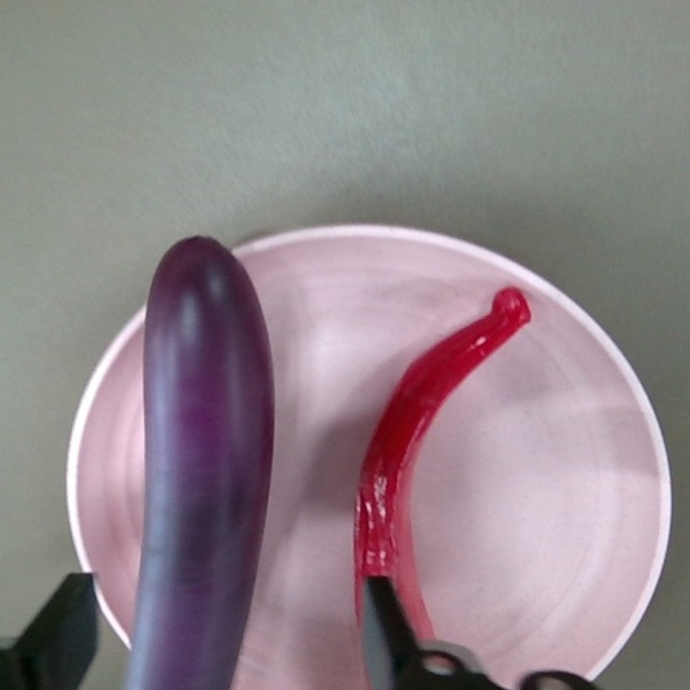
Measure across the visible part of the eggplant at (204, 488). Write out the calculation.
True span ~ 3.5 cm
Endpoints: (145, 485), (268, 493)
Span in the image = sqrt((268 - 145)**2 + (493 - 485)**2) = 123 px
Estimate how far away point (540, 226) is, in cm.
18.7
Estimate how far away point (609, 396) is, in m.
0.183
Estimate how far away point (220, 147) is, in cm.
19.3
